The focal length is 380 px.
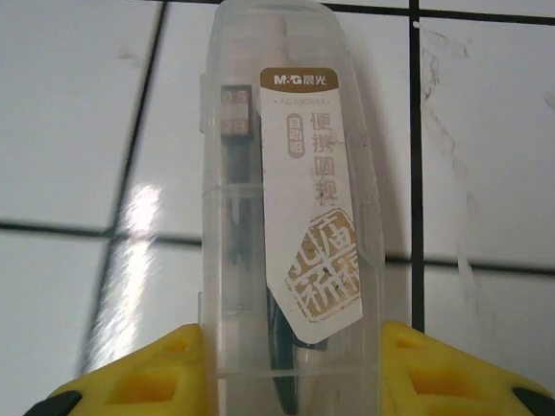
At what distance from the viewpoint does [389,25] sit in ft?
0.483

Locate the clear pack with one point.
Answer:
(292, 187)

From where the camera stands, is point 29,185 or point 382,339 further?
point 29,185

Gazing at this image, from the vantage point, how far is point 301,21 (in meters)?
0.117

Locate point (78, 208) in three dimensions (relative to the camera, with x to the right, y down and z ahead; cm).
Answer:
(-6.7, 0.0, 12.8)

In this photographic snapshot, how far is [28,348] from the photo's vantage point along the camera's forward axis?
0.379 ft

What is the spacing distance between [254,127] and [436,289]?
0.076m

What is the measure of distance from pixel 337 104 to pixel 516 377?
7.2 cm

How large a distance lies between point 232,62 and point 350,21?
0.069 metres

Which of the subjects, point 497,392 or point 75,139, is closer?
point 497,392

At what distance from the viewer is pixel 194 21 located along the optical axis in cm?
15.0

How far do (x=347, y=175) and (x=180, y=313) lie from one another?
0.068m

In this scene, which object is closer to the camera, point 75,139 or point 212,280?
point 212,280

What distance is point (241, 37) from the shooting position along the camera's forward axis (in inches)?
4.30

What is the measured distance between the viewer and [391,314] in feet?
0.381

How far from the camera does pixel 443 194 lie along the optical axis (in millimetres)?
127

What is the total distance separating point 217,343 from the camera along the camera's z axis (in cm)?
8.2

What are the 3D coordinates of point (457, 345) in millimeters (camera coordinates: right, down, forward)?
(55, 42, 113)
